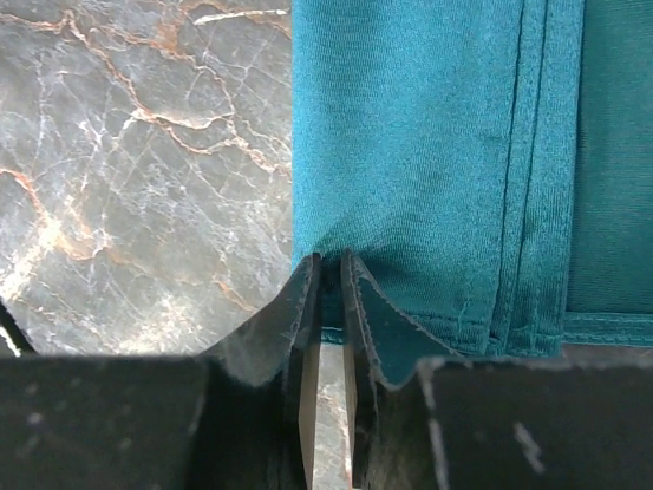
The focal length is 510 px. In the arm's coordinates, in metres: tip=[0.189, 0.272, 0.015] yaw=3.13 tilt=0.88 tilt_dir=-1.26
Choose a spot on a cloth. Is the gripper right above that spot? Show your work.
Cloth: at (566, 79)
Where the gripper would land: (337, 262)
Offset right in the picture ≈ 0.062 m
Offset up in the picture ≈ 0.050 m
Picture right, in the arm's axes = (cos(yaw), sin(yaw)) = (cos(3.13), sin(3.13)) = (-1.000, 0.012)
Picture up, in the arm's axes = (-sin(yaw), cos(yaw)) = (-0.012, -1.000)
Move = offset right × picture right + offset up × picture up = 0.062 × (-1.000, 0.012) + 0.050 × (-0.012, -1.000) = (-0.063, -0.049) m
New position = tip + move = (0.189, 0.272) + (-0.063, -0.049) = (0.126, 0.223) m
Distance to move = √((-0.063)² + (-0.049)²) = 0.080 m
Lined up (within 0.02 m)? 0.080 ≥ 0.02, so no
